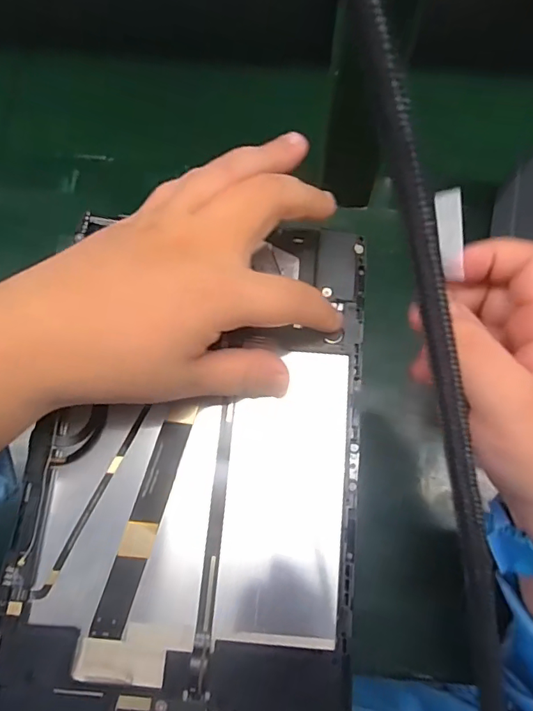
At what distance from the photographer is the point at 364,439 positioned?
38.9cm

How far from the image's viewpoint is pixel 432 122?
1.391 m

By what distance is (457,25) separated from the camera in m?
1.249

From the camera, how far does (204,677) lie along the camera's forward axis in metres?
0.188

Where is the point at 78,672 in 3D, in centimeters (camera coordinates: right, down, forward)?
(-7.6, 12.8, 19.0)

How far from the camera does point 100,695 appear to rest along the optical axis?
18.7 centimetres

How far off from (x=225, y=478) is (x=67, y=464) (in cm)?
7.2

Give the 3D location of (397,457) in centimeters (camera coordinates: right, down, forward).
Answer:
(10.5, 8.2, 38.4)

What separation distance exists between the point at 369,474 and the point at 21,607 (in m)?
0.265

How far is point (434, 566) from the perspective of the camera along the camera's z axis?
0.350 meters

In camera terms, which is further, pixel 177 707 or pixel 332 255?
pixel 332 255

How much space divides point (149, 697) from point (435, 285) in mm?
197

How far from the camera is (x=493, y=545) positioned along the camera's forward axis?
0.219m

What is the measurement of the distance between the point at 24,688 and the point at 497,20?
61.10 inches

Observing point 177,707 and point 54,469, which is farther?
point 54,469

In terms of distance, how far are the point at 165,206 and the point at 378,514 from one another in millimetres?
288

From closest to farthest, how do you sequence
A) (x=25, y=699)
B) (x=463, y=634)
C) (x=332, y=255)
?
(x=25, y=699), (x=332, y=255), (x=463, y=634)

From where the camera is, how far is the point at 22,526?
8.16 inches

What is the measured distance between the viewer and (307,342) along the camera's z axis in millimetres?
236

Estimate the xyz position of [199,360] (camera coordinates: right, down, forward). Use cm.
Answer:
(-2.7, 0.2, 19.9)

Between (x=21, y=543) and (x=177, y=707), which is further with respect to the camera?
(x=21, y=543)

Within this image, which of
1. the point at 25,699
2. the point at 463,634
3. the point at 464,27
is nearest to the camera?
the point at 25,699

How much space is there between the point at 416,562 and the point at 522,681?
107mm
